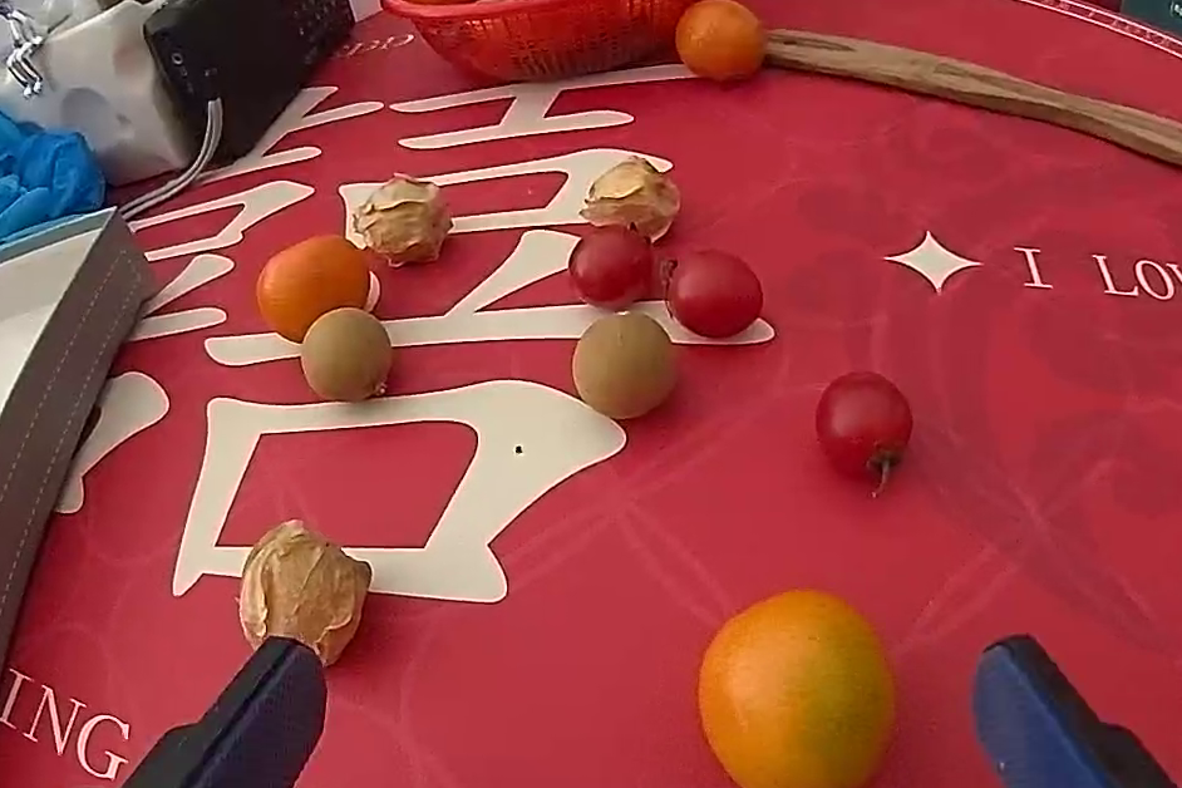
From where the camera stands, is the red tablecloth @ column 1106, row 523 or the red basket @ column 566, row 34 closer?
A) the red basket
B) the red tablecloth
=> B) the red tablecloth
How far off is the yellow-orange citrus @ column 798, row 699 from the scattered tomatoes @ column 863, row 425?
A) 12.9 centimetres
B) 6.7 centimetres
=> B) 6.7 centimetres
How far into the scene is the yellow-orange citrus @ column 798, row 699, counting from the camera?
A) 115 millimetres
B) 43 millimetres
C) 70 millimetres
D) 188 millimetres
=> A) 115 millimetres
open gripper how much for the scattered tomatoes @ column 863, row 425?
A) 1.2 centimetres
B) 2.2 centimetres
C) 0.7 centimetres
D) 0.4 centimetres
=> B) 2.2 centimetres
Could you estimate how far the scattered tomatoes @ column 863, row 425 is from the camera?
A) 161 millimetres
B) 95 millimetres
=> A) 161 millimetres
